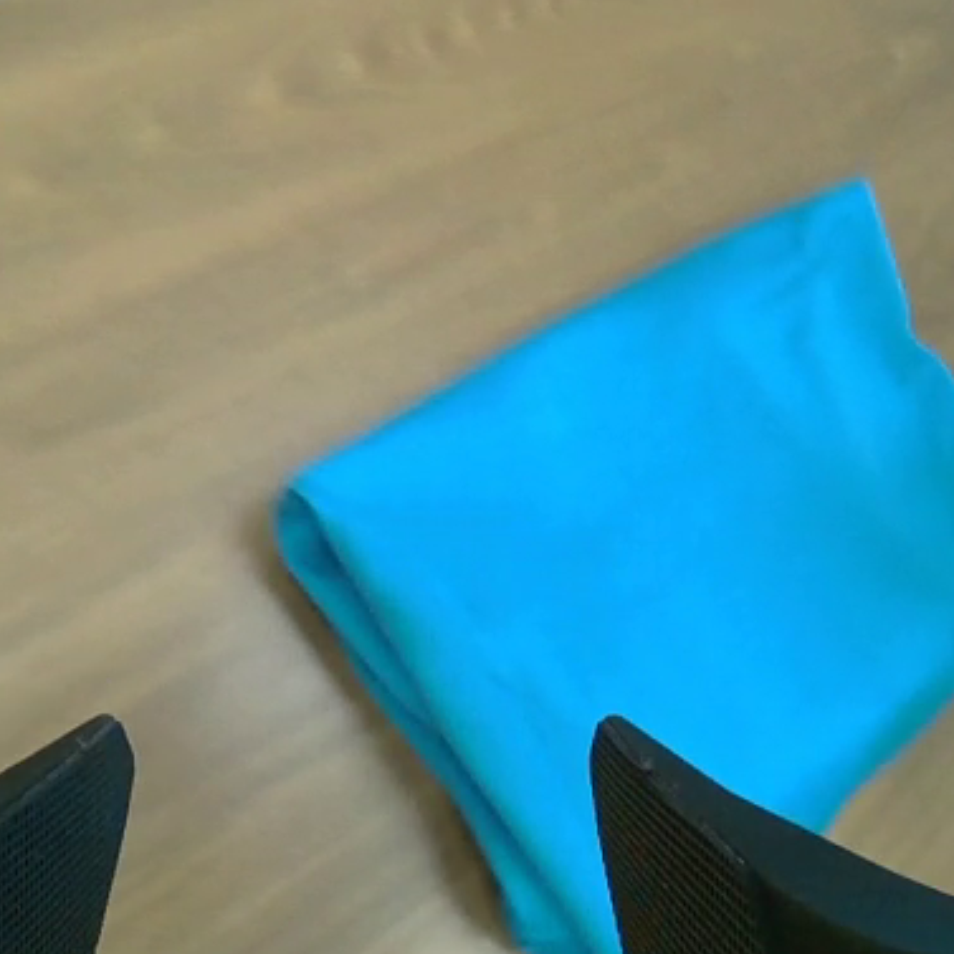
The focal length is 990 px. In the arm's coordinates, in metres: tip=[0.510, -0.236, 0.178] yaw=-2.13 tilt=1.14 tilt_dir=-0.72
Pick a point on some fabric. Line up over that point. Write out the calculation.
Fabric: at (719, 514)
Going straight down, the gripper lands at: (202, 796)
Gap right in the picture ≈ 0.165 m
Gap up in the picture ≈ 0.095 m
Picture right, in the arm's axes = (cos(yaw), sin(yaw)) = (cos(-2.13), sin(-2.13)) = (-0.531, -0.848)
Picture up, in the arm's axes = (-sin(yaw), cos(yaw)) = (0.848, -0.531)
Move = gap right * picture right + gap up * picture up = 0.165 * (-0.531, -0.848) + 0.095 * (0.848, -0.531) = (-0.007, -0.190) m
Target = tip + move = (0.510, -0.236) + (-0.007, -0.190) = (0.503, -0.426) m
Length of the move = sqrt((-0.007)^2 + (-0.190)^2) = 0.190 m
Lined up before moving (within 0.02 m)? 0.190 >= 0.02, so no
